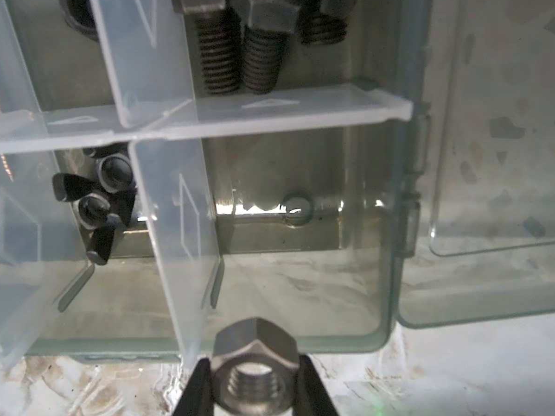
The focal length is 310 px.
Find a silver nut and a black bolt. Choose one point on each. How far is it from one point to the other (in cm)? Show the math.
Silver nut: pixel (256, 360), depth ≈ 8.4 cm
Black bolt: pixel (200, 1), depth ≈ 9.1 cm
Offset across the image ≈ 9.6 cm
Depth offset = 9.1 - 8.4 = 0.7 cm
Distance = √(offset across the image² + depth offset²) = √(9.6² + 0.7²) = 9.6 cm
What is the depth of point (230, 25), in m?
0.096
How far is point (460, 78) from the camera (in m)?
0.115
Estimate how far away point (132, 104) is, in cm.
7.4
